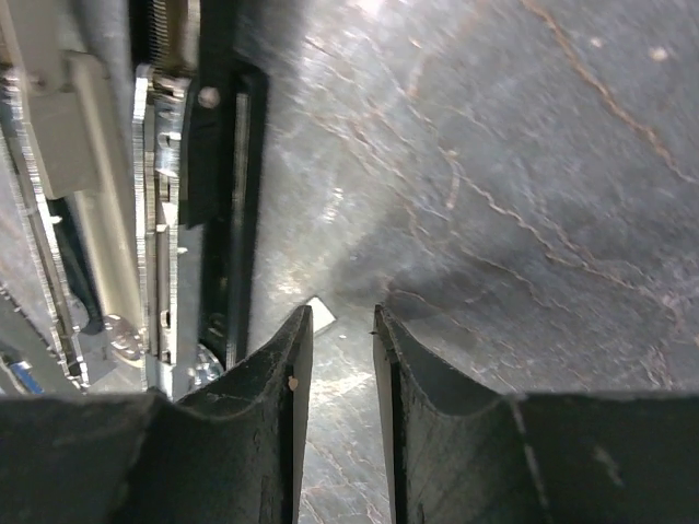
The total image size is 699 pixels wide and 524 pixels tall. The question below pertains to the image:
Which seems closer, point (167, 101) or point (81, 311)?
point (167, 101)

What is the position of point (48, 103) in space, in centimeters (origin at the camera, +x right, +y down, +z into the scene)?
(-10.4, -5.5, 14.6)

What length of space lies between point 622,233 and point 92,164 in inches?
7.21

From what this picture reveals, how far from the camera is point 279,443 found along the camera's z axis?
0.280 feet

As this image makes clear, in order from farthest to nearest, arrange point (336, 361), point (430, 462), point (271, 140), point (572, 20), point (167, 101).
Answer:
point (336, 361)
point (271, 140)
point (167, 101)
point (572, 20)
point (430, 462)

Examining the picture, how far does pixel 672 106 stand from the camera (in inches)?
3.66

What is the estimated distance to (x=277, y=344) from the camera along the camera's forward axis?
10.8 centimetres

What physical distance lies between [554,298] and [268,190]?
9.8 centimetres

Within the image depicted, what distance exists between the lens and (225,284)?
0.170m

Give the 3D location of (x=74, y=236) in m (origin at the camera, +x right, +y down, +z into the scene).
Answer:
(-0.113, -0.010, 0.173)

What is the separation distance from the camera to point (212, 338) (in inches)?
7.36

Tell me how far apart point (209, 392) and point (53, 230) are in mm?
128

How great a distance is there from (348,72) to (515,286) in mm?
78

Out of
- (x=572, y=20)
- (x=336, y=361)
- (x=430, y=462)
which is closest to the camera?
(x=430, y=462)

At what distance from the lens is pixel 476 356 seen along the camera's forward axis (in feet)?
0.470

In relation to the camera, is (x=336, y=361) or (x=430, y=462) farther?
(x=336, y=361)

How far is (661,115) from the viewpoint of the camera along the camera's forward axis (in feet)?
0.310

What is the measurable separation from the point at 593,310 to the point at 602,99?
57mm

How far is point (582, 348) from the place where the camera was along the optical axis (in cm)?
12.6

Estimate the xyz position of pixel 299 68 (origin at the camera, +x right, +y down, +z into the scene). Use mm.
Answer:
(-15, -57, 125)

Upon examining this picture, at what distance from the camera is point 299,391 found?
119mm

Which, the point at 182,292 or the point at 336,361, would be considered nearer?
the point at 182,292

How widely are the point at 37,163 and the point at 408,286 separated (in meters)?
0.138
